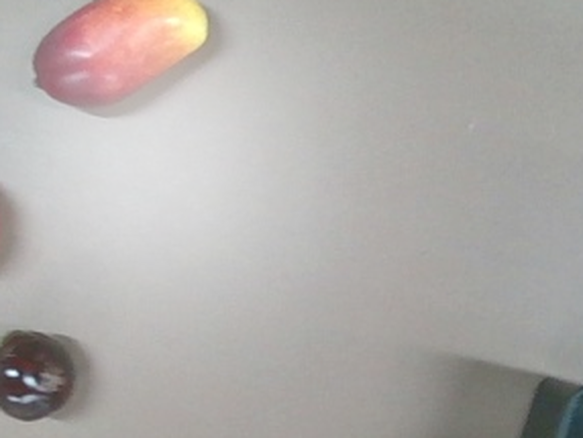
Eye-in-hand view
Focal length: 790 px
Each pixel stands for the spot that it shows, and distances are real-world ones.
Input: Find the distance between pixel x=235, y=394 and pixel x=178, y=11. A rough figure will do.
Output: 10 inches
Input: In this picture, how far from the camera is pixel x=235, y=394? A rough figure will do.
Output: 22 inches
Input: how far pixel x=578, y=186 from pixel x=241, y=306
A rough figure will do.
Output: 10 inches
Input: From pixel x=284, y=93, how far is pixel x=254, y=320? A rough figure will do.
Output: 6 inches
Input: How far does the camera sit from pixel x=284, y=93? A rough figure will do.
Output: 22 inches
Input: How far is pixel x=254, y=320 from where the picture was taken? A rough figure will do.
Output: 22 inches
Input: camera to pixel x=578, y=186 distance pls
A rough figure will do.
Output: 22 inches
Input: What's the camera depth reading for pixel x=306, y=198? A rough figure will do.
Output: 22 inches
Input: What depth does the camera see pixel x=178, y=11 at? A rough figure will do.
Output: 21 inches
